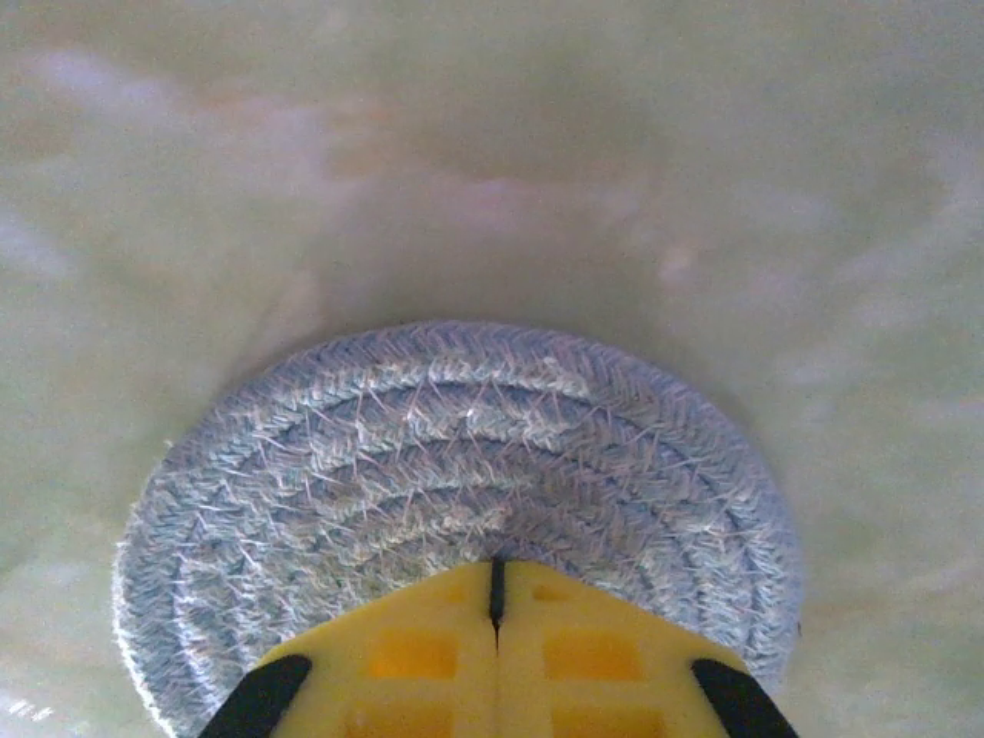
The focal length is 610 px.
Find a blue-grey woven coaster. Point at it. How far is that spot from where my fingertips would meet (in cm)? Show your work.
Where the fingertips would meet: pixel (498, 557), depth: about 9.5 cm
Blue-grey woven coaster: pixel (391, 457), depth: about 9.0 cm
Forward = object depth - fingertip depth = 9.0 - 9.5 = -0.5 cm
Right of the fingertips: about -1.6 cm
Down from the fingertips: about -1.7 cm
Total distance = sqrt(forward^2 + right^2 + down^2) = sqrt((-0.5)^2 + (-1.6)^2 + (-1.7)^2) = 2.4 cm
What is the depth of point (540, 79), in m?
0.07
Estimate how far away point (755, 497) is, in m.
0.09
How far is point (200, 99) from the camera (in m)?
0.07
